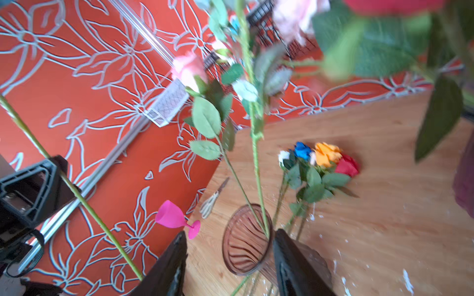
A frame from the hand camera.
Of the vase at (247, 250) and the small red rose at (348, 167), the object located closer to the end-effector's fingertips is the vase.
In image terms, to be aligned with the gripper, the stem at (257, 219) must travel to the left.
Along the image's vertical axis, the small red rose at (348, 167) is displaced from the stem at (257, 219) in this direction: up.
the small red rose at (348, 167) is the destination; in depth from the camera, the stem at (257, 219) goes farther
